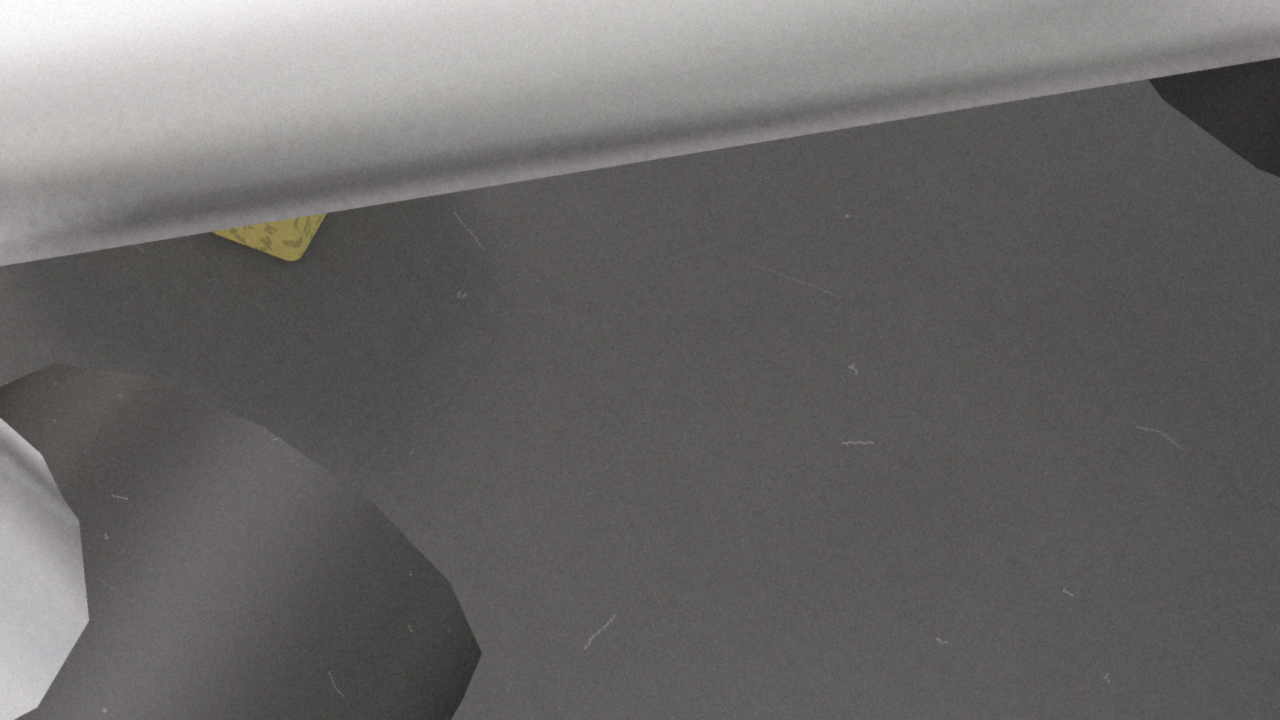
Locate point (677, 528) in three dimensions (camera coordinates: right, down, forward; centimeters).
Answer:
(0.8, 3.7, 79.7)

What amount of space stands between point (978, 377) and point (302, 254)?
0.517 ft

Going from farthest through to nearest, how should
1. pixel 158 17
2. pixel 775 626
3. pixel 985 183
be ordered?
pixel 985 183 → pixel 775 626 → pixel 158 17

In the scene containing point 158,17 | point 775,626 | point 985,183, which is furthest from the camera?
point 985,183

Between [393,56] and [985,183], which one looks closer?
[393,56]

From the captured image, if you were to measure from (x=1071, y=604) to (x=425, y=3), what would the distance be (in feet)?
1.04

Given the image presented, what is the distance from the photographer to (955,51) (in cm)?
55.0

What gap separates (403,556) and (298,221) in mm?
270

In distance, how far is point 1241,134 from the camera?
2.004 feet

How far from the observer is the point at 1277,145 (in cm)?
60.9

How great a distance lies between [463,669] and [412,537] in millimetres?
217

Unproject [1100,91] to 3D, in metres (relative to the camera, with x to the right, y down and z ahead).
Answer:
(0.109, -0.064, 0.860)

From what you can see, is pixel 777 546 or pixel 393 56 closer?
pixel 393 56

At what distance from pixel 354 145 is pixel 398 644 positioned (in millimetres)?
84

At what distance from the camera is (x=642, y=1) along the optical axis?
0.53 meters

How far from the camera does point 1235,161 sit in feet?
2.79

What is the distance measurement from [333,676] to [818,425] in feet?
0.91

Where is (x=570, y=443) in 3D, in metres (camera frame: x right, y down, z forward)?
(-0.016, 0.019, 0.808)

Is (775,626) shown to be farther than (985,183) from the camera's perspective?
No

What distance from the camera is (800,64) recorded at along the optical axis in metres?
0.54

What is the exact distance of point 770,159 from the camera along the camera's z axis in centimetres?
84.9

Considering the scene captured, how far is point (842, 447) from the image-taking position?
80.8 cm

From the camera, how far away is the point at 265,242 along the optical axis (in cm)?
82.9
